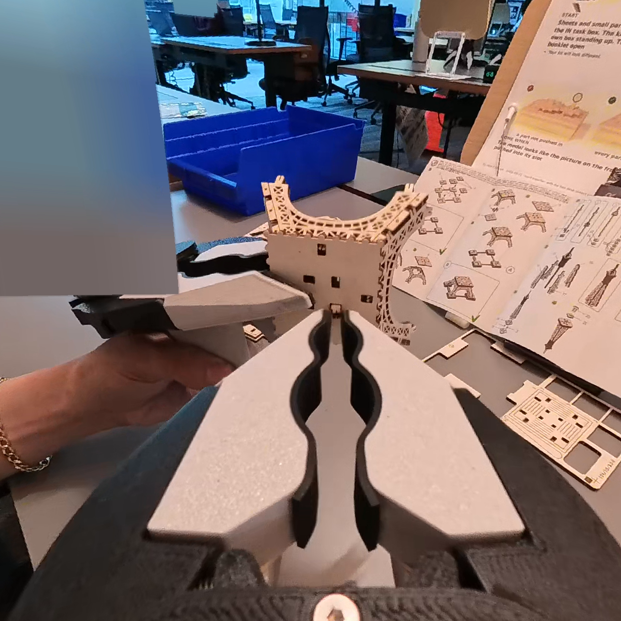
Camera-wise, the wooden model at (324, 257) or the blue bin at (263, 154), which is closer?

the wooden model

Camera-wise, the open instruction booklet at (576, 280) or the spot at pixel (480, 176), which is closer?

the open instruction booklet at (576, 280)

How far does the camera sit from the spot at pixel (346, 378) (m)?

0.349 meters

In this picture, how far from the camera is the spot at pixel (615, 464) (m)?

0.263 meters

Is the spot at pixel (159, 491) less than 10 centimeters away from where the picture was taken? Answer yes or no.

yes

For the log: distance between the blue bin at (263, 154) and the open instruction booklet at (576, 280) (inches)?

17.7 inches

